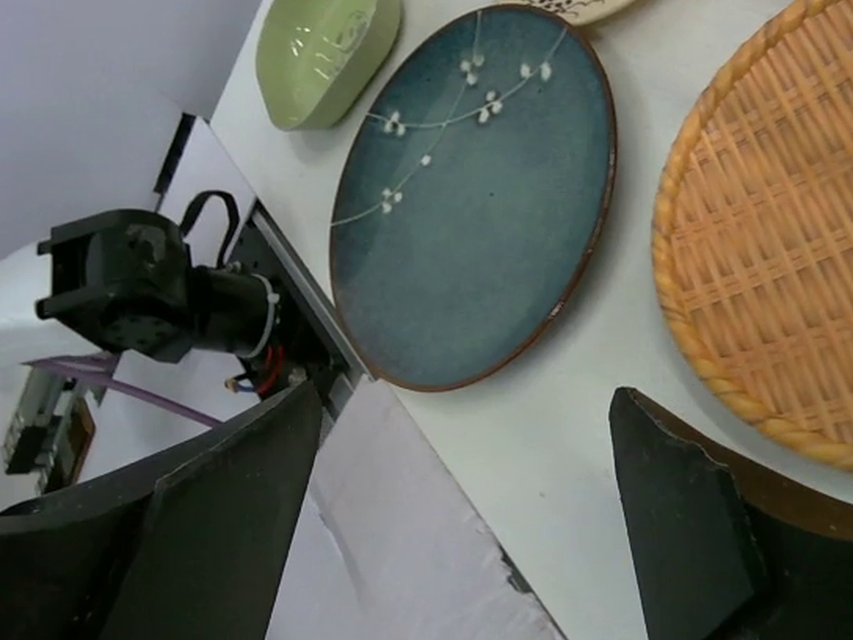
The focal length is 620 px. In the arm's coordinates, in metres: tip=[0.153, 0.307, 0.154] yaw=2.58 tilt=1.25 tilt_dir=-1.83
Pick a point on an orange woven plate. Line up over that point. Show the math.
Orange woven plate: at (822, 226)
Going straight down, the gripper lands at: (702, 438)
Error right in the image: about 0.057 m
Error up in the image: about 0.073 m
Image right, in the arm's axes = (cos(yaw), sin(yaw)) = (cos(2.58), sin(2.58)) = (-0.846, 0.533)
Image up, in the arm's axes = (-sin(yaw), cos(yaw)) = (-0.533, -0.846)
Move = error right * image right + error up * image up = 0.057 * (-0.846, 0.533) + 0.073 * (-0.533, -0.846) = (-0.087, -0.031) m
New position = tip + move = (0.153, 0.307) + (-0.087, -0.031) = (0.066, 0.276) m
Length of the move = sqrt((-0.087)^2 + (-0.031)^2) = 0.092 m
Already lined up (within 0.02 m)? 0.092 >= 0.02, so no
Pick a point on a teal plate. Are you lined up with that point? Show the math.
Teal plate: at (474, 198)
Going straight down, the gripper lands at: (702, 438)
Error right in the image: about -0.114 m
Error up in the image: about 0.138 m
Image right, in the arm's axes = (cos(yaw), sin(yaw)) = (cos(2.58), sin(2.58)) = (-0.846, 0.533)
Image up, in the arm's axes = (-sin(yaw), cos(yaw)) = (-0.533, -0.846)
Move = error right * image right + error up * image up = -0.114 * (-0.846, 0.533) + 0.138 * (-0.533, -0.846) = (0.023, -0.178) m
New position = tip + move = (0.153, 0.307) + (0.023, -0.178) = (0.176, 0.129) m
Length of the move = sqrt(0.023^2 + (-0.178)^2) = 0.179 m
Lined up (within 0.02 m)? 0.179 >= 0.02, so no
